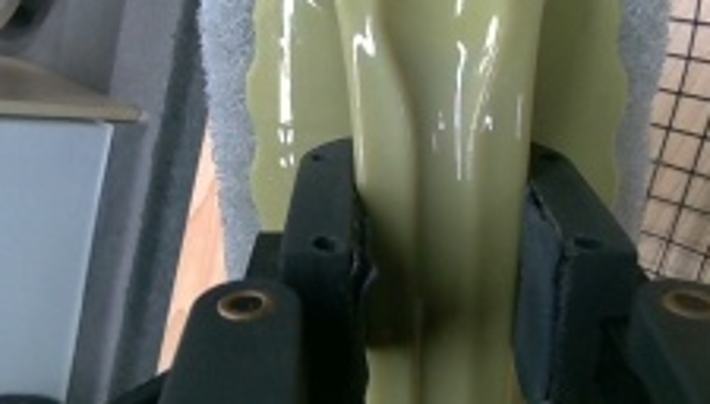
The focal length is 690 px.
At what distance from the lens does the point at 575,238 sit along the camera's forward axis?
7.8 cm

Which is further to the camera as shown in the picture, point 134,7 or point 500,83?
point 134,7

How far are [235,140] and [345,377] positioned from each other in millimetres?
55

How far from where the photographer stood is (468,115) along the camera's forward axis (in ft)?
0.28

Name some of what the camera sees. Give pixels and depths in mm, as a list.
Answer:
- dish scrubber (433,17): 84 mm

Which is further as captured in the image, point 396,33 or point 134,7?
point 134,7

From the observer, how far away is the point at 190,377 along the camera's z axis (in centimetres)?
6.3

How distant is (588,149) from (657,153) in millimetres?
159

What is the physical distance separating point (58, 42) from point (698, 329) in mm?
1872

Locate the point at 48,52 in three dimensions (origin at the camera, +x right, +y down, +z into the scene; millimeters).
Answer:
(-788, -388, 1745)

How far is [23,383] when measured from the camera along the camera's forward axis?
4.808 feet

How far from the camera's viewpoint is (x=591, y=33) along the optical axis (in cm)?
9.8

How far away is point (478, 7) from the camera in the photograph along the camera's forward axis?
0.08m

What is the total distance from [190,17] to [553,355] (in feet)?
4.62

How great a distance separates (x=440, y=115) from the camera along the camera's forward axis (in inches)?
3.37

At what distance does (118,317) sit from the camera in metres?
1.56

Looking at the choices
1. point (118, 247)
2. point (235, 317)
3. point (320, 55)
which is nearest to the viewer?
point (235, 317)

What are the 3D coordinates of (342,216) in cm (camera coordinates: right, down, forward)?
(-0.1, 0.2, 8.3)
